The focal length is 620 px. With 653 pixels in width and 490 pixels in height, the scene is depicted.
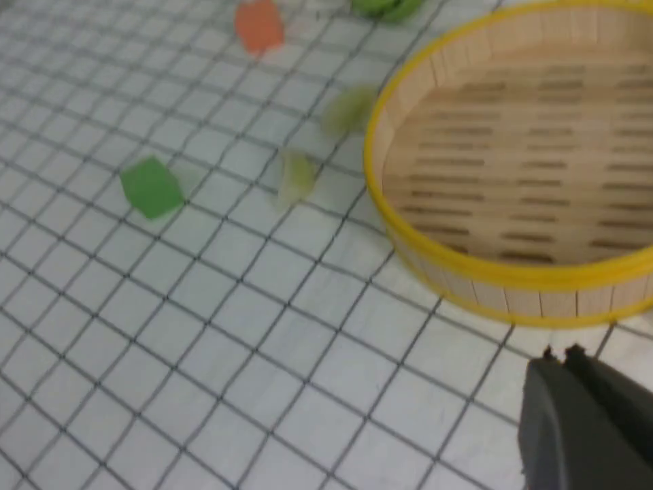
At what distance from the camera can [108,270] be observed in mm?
517

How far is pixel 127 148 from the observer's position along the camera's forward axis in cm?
59.7

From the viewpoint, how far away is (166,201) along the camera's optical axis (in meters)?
0.517

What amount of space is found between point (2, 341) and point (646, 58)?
0.534 meters

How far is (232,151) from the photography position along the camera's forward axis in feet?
1.778

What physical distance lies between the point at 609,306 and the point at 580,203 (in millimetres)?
70

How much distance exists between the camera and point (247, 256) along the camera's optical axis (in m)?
0.474

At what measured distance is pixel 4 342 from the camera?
0.513 meters

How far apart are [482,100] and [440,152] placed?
0.054 meters

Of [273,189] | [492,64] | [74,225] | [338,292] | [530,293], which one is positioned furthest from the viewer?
[74,225]

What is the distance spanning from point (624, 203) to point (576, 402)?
31.1 centimetres

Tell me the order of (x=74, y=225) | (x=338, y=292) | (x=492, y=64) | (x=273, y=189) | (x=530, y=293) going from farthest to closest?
(x=74, y=225), (x=273, y=189), (x=492, y=64), (x=338, y=292), (x=530, y=293)

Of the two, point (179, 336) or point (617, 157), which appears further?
point (179, 336)

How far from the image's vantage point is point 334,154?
0.498m

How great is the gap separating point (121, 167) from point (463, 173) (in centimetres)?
33.1

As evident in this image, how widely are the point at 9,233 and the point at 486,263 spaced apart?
1.529ft

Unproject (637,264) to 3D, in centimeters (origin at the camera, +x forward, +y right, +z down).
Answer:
(30.7, 15.4, 1.0)

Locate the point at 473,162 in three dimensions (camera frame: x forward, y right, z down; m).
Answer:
(0.421, 0.099, -0.056)

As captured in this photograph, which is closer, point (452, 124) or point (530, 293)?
point (530, 293)

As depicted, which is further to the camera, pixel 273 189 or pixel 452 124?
pixel 273 189

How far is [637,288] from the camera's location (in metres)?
0.328

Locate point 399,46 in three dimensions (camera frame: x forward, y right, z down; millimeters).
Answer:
(539, 63, -172)

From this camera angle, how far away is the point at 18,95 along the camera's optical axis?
0.720 meters
